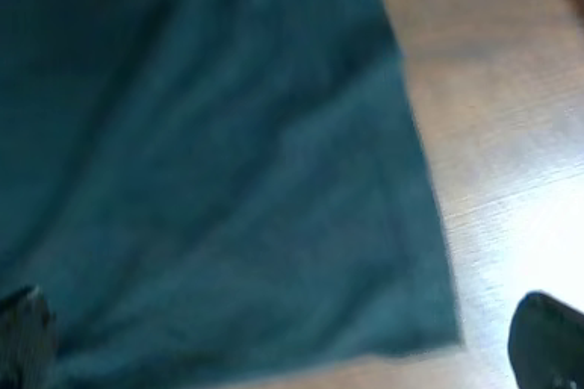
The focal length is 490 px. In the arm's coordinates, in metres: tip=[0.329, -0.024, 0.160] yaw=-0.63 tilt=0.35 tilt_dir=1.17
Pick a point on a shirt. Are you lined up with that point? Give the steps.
Shirt: at (105, 91)
Spot straight below the gripper: (310, 172)
Gap right in the picture ≈ -0.111 m
Gap up in the picture ≈ 0.043 m
Picture right, in the arm's axes = (cos(yaw), sin(yaw)) = (cos(-0.63), sin(-0.63)) = (0.808, -0.589)
Picture up, in the arm's axes = (-sin(yaw), cos(yaw)) = (0.589, 0.808)
Move = gap right × picture right + gap up × picture up = -0.111 × (0.808, -0.589) + 0.043 × (0.589, 0.808) = (-0.064, 0.100) m
New position = tip + move = (0.329, -0.024) + (-0.064, 0.100) = (0.265, 0.076) m
Distance to move = √((-0.064)² + 0.100²) = 0.119 m
Lined up (within 0.02 m)? 0.119 ≥ 0.02, so no
